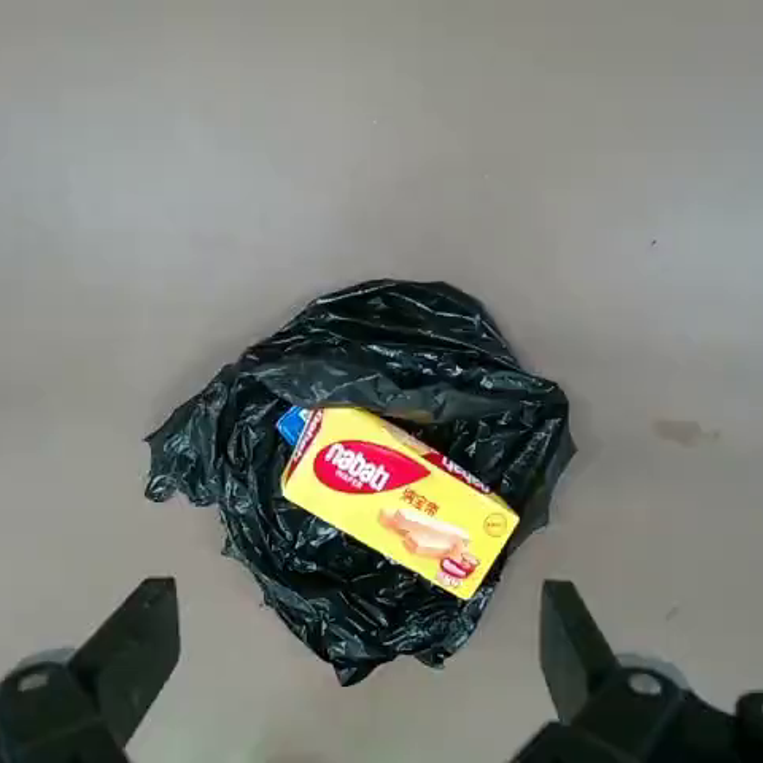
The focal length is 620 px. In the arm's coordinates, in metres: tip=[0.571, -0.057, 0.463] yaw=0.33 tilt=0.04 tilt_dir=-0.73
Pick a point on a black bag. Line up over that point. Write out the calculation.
Black bag: pixel (415, 353)
Where the gripper would land: (382, 390)
Offset right in the image ≈ 0.029 m
Offset up in the image ≈ 0.016 m
Image right, in the arm's axes = (cos(yaw), sin(yaw)) = (cos(0.33), sin(0.33)) = (0.946, 0.324)
Image up, in the arm's axes = (-sin(yaw), cos(yaw)) = (-0.324, 0.946)
Move = offset right × image right + offset up × image up = 0.029 × (0.946, 0.324) + 0.016 × (-0.324, 0.946) = (0.022, 0.025) m
Goal = tip + move = (0.571, -0.057) + (0.022, 0.025) = (0.593, -0.032) m
Length of the move = √(0.022² + 0.025²) = 0.033 m
Already lined up (within 0.02 m)? 0.033 ≥ 0.02, so no
